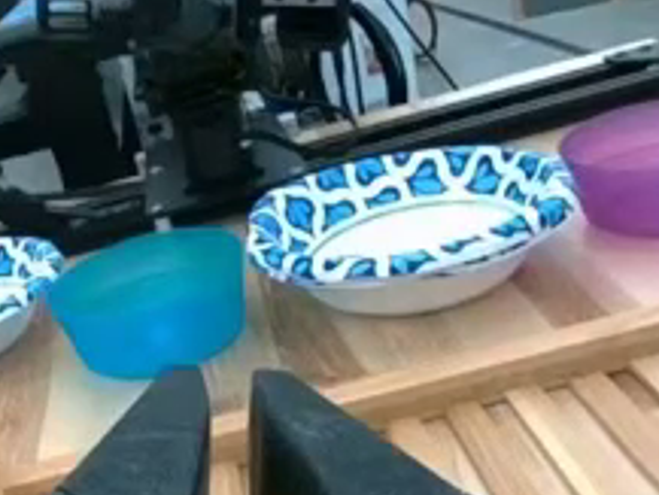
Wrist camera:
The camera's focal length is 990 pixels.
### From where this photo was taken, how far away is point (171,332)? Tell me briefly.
546 millimeters from the camera.

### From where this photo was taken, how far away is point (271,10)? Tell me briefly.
608 millimeters from the camera.

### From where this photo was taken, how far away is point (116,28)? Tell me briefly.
594 millimeters from the camera.

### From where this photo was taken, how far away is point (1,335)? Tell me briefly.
585 millimeters from the camera.

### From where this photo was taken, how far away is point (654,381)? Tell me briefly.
447 millimeters from the camera.

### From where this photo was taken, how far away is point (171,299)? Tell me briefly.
542 millimeters from the camera.

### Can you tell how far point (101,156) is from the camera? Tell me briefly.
It's roughly 1108 millimeters from the lens.

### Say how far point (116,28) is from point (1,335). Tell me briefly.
It comes to 204 millimeters.

